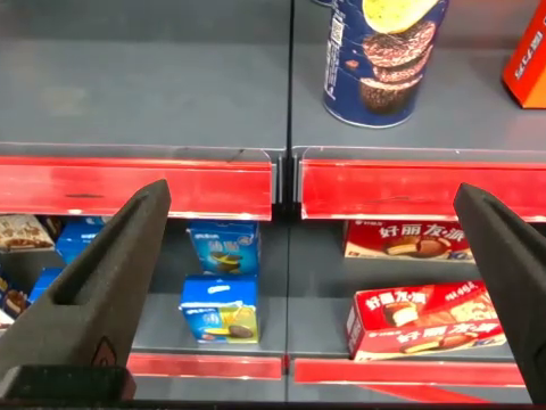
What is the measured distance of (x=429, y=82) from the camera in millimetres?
283

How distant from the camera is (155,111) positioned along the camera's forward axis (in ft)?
0.893

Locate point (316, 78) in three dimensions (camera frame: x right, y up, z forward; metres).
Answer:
(0.035, 0.100, 0.292)

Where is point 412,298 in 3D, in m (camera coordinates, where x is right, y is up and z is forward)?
(0.183, -0.123, 0.479)

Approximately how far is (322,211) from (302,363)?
14.48 inches

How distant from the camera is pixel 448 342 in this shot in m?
0.497

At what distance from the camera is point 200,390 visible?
54.9cm

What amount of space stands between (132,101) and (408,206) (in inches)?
8.36

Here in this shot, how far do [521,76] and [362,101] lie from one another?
12.6 cm

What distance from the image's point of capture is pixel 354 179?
0.792ft

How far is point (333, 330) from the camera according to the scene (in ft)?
1.822

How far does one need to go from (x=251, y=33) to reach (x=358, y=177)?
0.184 m

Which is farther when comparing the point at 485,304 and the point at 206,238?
the point at 206,238

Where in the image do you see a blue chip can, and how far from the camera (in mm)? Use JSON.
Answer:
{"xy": [379, 57], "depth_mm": 215}

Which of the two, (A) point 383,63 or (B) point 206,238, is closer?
(A) point 383,63

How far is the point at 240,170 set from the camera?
0.792 feet

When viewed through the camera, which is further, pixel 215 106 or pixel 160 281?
pixel 160 281

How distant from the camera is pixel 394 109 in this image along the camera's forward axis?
24.3 cm
